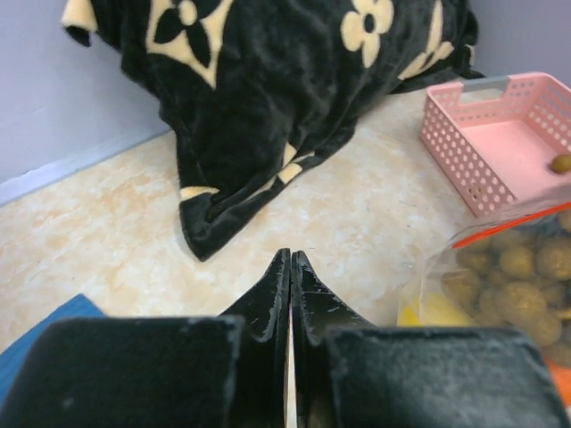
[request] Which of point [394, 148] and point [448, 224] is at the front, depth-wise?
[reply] point [448, 224]
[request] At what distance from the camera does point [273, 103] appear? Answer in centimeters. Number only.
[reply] 43.9
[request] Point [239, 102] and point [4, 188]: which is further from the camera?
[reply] point [4, 188]
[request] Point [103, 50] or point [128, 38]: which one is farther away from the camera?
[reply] point [103, 50]
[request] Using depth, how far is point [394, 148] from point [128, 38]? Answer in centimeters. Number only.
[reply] 40.3
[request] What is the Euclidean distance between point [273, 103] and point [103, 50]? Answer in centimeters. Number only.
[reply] 27.3
